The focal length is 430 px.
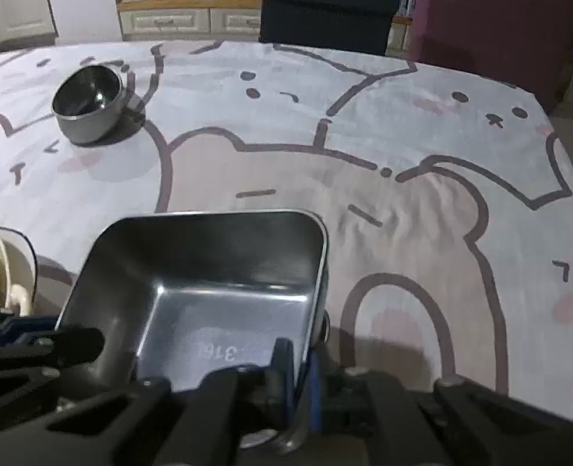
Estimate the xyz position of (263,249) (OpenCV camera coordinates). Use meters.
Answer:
(-0.011, 0.008, 0.206)

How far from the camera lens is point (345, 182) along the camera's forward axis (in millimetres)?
411

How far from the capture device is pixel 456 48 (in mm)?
1672

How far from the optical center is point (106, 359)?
20.3 cm

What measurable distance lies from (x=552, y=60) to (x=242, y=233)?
2133 millimetres

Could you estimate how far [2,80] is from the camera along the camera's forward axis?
0.551 meters

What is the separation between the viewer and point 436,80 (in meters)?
0.542

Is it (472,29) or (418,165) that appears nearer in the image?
(418,165)

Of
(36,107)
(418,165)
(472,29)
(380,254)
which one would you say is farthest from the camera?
(472,29)

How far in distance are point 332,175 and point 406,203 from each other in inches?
3.00

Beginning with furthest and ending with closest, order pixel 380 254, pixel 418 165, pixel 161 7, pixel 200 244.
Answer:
1. pixel 161 7
2. pixel 418 165
3. pixel 380 254
4. pixel 200 244

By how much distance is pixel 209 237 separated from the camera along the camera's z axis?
21.1cm

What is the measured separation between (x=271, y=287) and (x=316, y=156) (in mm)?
244

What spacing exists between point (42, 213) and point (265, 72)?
323 mm

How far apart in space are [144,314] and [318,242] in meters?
0.108

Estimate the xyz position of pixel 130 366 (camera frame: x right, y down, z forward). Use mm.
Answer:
(-83, 69, 210)

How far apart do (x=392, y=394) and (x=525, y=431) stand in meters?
0.029

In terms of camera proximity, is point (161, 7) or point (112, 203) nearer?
point (112, 203)

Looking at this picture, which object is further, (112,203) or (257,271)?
(112,203)

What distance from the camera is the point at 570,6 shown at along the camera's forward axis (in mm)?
1447

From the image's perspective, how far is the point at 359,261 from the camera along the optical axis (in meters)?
0.354

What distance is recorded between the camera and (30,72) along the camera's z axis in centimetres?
55.7

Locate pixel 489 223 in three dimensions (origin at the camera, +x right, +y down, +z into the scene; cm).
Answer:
(19.4, -1.0, 38.3)
